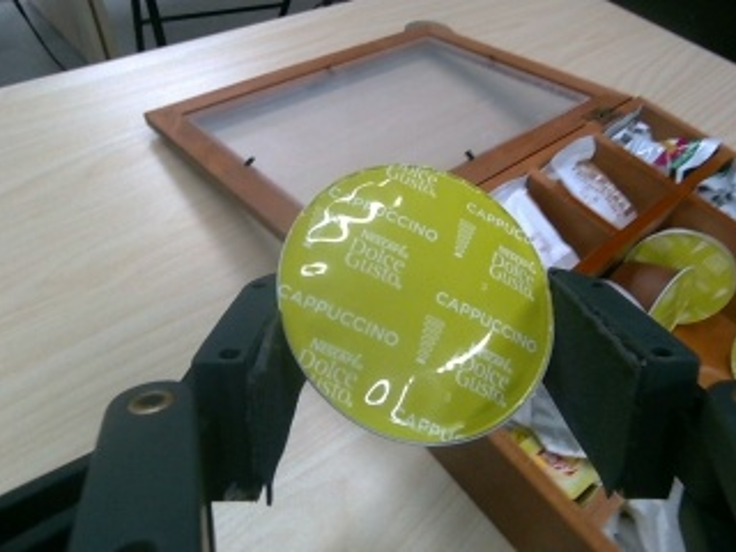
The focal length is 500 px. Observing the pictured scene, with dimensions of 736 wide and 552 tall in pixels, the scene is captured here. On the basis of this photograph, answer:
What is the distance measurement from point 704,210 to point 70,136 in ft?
1.234

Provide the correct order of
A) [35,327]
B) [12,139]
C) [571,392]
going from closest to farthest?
[571,392] → [35,327] → [12,139]

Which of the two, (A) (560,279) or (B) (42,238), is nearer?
(A) (560,279)

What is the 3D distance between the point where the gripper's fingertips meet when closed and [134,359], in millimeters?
167

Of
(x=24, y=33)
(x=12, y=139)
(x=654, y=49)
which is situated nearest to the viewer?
(x=12, y=139)

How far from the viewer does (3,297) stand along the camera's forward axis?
23.7 centimetres

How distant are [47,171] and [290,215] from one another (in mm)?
164

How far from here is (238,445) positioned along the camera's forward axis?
2.78 inches

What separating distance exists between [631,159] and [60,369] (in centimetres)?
31.3

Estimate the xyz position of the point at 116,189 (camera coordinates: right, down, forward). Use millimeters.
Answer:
(-146, -50, 290)

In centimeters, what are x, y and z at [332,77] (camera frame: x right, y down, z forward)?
(-2.6, -14.7, 36.8)

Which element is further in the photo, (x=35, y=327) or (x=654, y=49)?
(x=654, y=49)

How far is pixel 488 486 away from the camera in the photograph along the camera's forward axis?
0.618 feet

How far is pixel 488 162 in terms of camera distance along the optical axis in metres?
0.271

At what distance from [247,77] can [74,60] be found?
4.328 feet

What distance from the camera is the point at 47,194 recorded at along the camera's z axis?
281 millimetres

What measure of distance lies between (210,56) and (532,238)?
0.961ft

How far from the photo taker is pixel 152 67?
14.62 inches

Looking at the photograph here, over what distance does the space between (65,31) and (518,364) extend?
5.713 ft

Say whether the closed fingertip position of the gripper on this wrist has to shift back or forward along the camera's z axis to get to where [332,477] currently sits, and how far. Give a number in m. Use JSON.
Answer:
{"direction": "forward", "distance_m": 0.093}

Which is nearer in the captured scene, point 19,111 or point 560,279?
point 560,279

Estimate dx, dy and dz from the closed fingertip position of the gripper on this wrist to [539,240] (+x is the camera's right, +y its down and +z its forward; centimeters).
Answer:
(7.6, -2.5, 14.1)

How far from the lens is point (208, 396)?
2.75 inches

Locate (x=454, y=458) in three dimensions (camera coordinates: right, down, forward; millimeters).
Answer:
(35, 74, 201)

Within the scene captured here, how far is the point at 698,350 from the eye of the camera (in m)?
0.266

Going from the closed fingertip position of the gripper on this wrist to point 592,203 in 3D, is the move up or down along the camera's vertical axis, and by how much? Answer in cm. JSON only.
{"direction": "up", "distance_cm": 4.5}

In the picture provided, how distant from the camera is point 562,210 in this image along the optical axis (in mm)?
256
